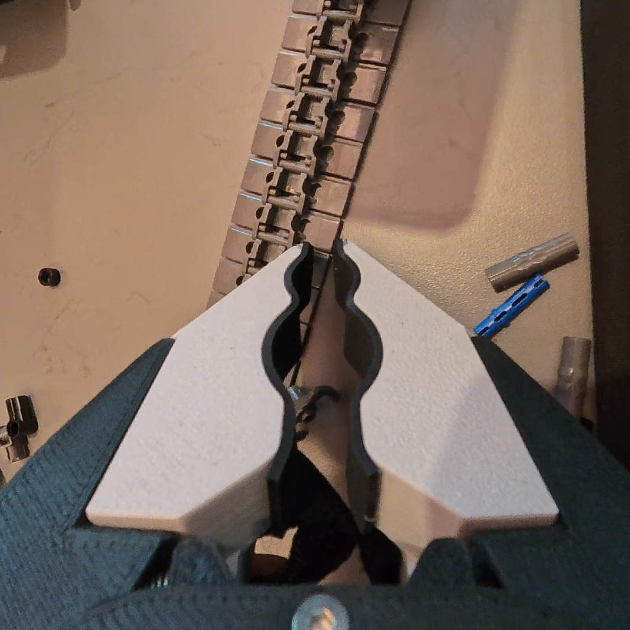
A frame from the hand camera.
- Depth of the point at <535, 141> from the viewer? Answer in cm. Reply in plain English.
- Its depth is about 13.3cm.
- If I'm looking through this camera, how far away is the point at <362, 77>? Answer in cm. Reply in plain English.
- That's 14.7cm.
- Estimate the camera's range to the point at <308, 262>. Answer in cm. Reply in plain English.
- The camera is 12.7cm from the point at <308, 262>.
- Which has the lower depth value, the point at <555, 0> or the point at <114, 415>? Reply in plain English.
- The point at <114, 415> is closest.
- Camera distance of the point at <54, 176>? Answer in cm. Reply in plain English.
- Estimated at 19.3cm.
- Tell me how far into the scene the point at <126, 91> sits, measured from the camera. Answer in cm. Reply in plain English.
- Roughly 18.0cm.
